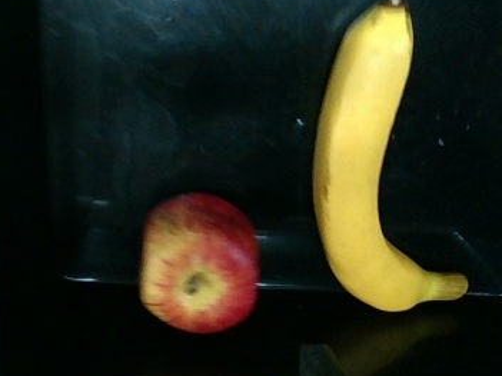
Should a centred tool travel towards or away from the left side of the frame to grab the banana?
Away from
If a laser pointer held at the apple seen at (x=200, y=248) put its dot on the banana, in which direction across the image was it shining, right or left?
Right
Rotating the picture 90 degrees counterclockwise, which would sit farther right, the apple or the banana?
The apple
